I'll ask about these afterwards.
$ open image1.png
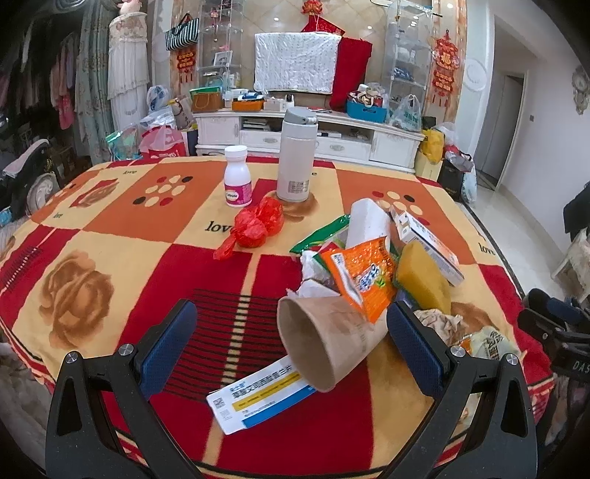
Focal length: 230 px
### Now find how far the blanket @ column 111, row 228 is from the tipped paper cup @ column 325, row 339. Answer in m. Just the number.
0.412

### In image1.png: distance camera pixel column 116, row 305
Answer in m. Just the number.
0.214

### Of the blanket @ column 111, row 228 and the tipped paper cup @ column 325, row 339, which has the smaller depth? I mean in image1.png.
tipped paper cup

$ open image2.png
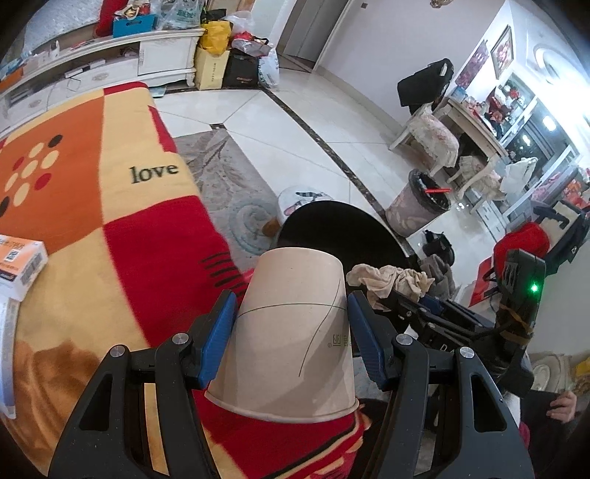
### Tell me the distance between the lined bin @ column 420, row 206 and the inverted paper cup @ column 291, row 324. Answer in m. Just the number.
1.122

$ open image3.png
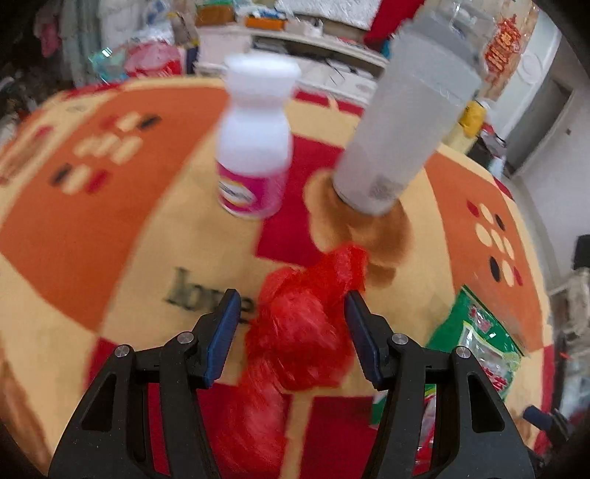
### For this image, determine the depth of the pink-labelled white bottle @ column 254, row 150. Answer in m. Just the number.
0.110

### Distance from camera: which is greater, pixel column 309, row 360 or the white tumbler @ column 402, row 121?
white tumbler @ column 402, row 121

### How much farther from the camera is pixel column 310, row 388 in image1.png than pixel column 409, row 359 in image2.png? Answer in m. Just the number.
0.098

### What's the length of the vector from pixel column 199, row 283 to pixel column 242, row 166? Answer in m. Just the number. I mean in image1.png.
0.209

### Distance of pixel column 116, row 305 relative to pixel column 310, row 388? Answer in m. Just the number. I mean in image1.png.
0.247

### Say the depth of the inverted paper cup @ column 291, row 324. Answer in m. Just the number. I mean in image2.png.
0.094

